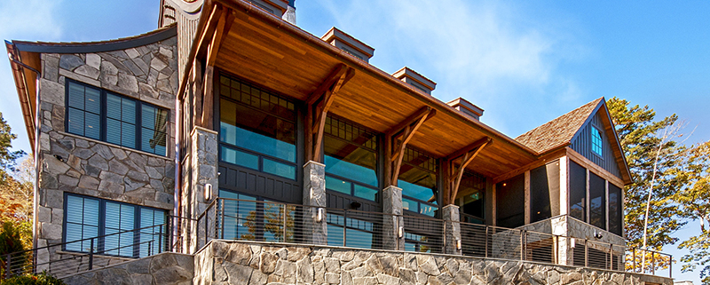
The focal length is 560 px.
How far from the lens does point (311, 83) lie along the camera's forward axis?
1397 cm

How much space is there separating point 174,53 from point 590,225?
13.7 m

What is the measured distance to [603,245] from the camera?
727 inches

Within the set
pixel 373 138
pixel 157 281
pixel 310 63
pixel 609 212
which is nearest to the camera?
pixel 157 281

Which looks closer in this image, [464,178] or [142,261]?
[142,261]

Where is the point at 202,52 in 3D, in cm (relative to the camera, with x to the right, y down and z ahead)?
(-341, -201, 1266)

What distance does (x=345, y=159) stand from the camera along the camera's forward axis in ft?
50.4

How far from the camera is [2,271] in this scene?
35.2ft

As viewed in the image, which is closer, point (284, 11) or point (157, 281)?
point (157, 281)

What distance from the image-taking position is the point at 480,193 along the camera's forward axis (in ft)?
63.7

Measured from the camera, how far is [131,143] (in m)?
12.9

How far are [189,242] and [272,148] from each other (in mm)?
3142

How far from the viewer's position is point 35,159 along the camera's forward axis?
12.0 meters

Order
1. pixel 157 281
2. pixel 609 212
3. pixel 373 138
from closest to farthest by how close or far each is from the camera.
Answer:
pixel 157 281, pixel 373 138, pixel 609 212

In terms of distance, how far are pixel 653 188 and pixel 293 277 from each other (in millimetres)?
23007

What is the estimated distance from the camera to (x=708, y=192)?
24156 mm

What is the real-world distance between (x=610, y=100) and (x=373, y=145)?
18947 millimetres

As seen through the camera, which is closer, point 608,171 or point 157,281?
point 157,281

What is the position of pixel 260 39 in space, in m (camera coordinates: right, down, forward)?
(-2.02, -2.20, 12.05)

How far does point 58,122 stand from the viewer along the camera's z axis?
11.9 metres

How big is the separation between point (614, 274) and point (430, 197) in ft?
18.1

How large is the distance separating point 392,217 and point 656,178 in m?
18.2

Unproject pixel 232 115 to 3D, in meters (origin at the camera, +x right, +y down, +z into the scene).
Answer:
(-2.93, -0.63, 13.44)
